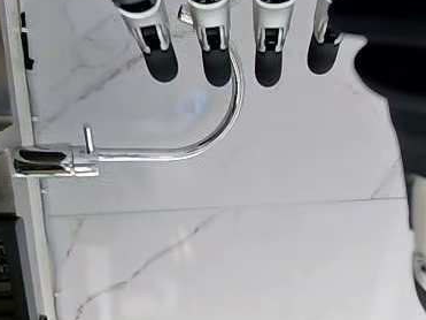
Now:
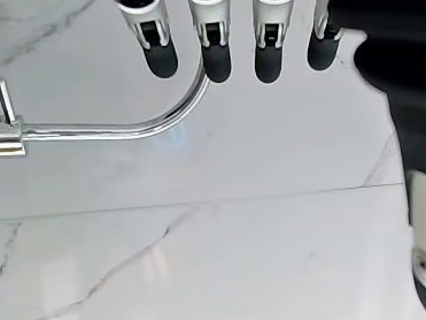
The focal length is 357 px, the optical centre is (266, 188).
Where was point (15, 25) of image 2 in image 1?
[89, 70]
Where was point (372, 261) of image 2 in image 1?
[372, 266]
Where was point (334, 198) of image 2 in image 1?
[339, 210]
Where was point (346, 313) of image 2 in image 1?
[345, 309]
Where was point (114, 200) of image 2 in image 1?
[155, 204]
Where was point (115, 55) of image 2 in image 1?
[162, 92]
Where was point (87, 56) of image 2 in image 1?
[141, 93]
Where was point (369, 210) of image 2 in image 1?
[370, 221]
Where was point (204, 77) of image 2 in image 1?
[230, 115]
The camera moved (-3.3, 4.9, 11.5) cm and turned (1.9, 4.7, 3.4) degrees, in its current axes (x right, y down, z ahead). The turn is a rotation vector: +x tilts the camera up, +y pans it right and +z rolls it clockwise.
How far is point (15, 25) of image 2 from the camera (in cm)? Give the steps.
Same point in image 1: (89, 70)
Lens distortion: small
With the camera's turn undone = (89, 70) rotated by (-1.9, -4.7, -3.4) degrees = (46, 90)
Disparity in y = 90 − 25 = 65 px
Pixels from centre = 90 − 188 = -98 px
Depth = (focal length × move down − pixels from centre × move ahead) ÷ disparity = (357 × 4.9 − (-98) × 11.5) ÷ 65 = (1749.3 − (-1127)) ÷ 65 = 2876.3 ÷ 65 = 44.3 cm
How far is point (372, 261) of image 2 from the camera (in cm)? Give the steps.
Same point in image 1: (372, 266)
Lens distortion: small
With the camera's turn undone = (372, 266) rotated by (-1.9, -4.7, -3.4) degrees = (346, 271)
Disparity in x = 346 − 372 = -26 px
Pixels from centre = 346 − 266 = 80 px
Depth = (focal length × move right − pixels from centre × move ahead) ÷ disparity = (357 × (-3.3) − 80 × 11.5) ÷ (-26) = (-1178.1 − 920) ÷ (-26) = -2098.1 ÷ (-26) = 80.7 cm
